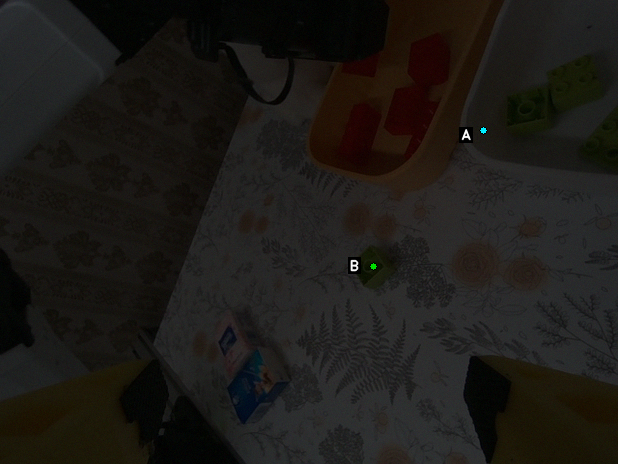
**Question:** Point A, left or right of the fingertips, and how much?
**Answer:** right by 14.5 cm

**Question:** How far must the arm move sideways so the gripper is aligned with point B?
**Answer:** right by 6.2 cm

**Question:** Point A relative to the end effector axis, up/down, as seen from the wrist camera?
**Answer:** up by 1.5 cm

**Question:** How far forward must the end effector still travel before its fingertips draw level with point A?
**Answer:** 25.0 cm

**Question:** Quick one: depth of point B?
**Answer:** 37.8 cm

